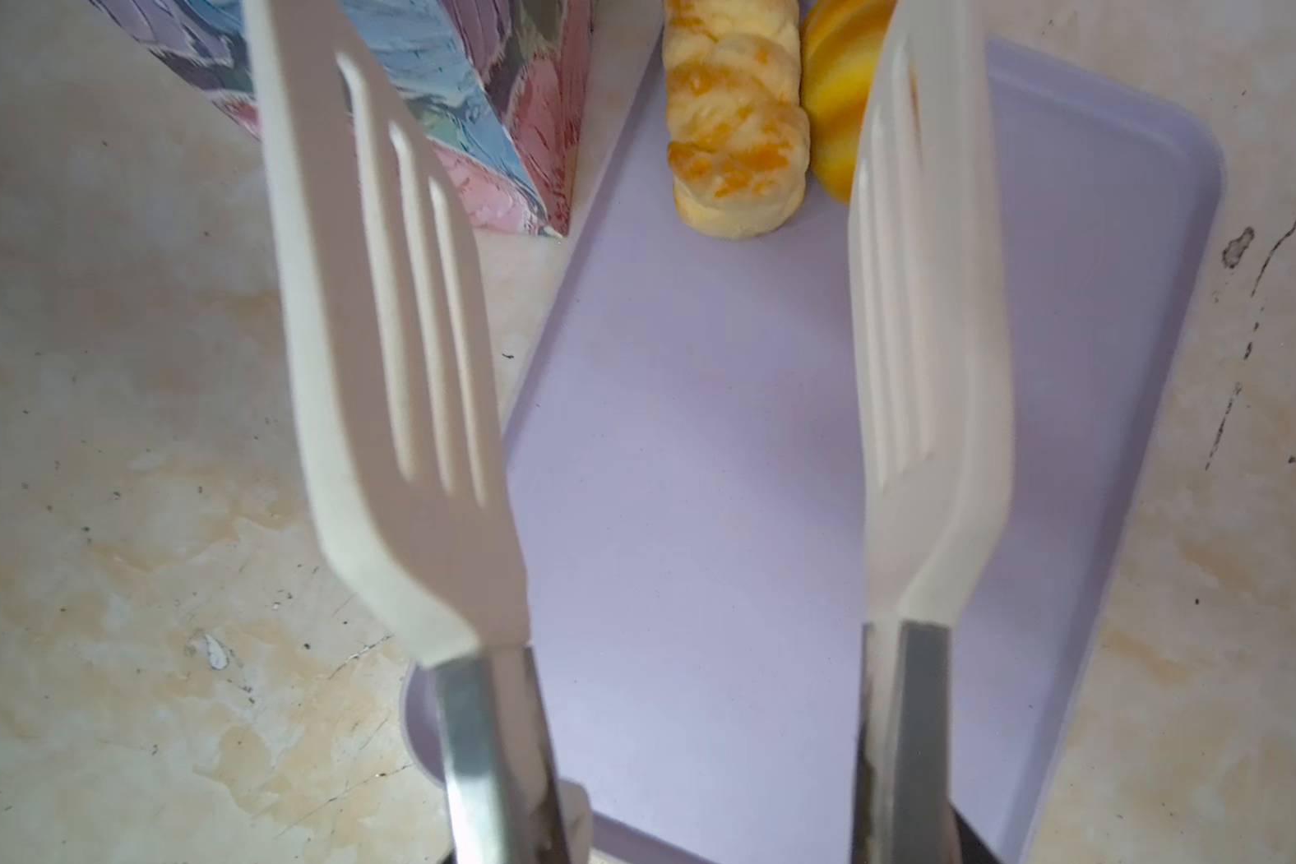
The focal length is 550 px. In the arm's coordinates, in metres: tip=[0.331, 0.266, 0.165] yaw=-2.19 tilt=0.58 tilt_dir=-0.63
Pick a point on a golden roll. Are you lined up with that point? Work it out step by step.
Golden roll: at (729, 49)
Where the gripper would land: (699, 646)
Error right in the image ≈ 0.010 m
Error up in the image ≈ 0.222 m
Image right, in the arm's axes = (cos(yaw), sin(yaw)) = (cos(-2.19), sin(-2.19)) = (-0.580, -0.814)
Image up, in the arm's axes = (-sin(yaw), cos(yaw)) = (0.814, -0.580)
Move = error right · image right + error up · image up = 0.010 · (-0.580, -0.814) + 0.222 · (0.814, -0.580) = (0.175, -0.137) m
New position = tip + move = (0.331, 0.266) + (0.175, -0.137) = (0.506, 0.129) m
Length of the move = √(0.175² + (-0.137)²) = 0.222 m
Lined up (within 0.02 m)? 0.222 ≥ 0.02, so no
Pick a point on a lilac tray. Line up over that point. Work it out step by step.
Lilac tray: at (685, 467)
Where the gripper would land: (699, 646)
Error right in the image ≈ -0.007 m
Error up in the image ≈ 0.075 m
Image right, in the arm's axes = (cos(yaw), sin(yaw)) = (cos(-2.19), sin(-2.19)) = (-0.580, -0.814)
Image up, in the arm's axes = (-sin(yaw), cos(yaw)) = (0.814, -0.580)
Move = error right · image right + error up · image up = -0.007 · (-0.580, -0.814) + 0.075 · (0.814, -0.580) = (0.065, -0.038) m
New position = tip + move = (0.331, 0.266) + (0.065, -0.038) = (0.396, 0.228) m
Length of the move = √(0.065² + (-0.038)²) = 0.075 m
Lined up before the move (within 0.02 m)? 0.075 ≥ 0.02, so no
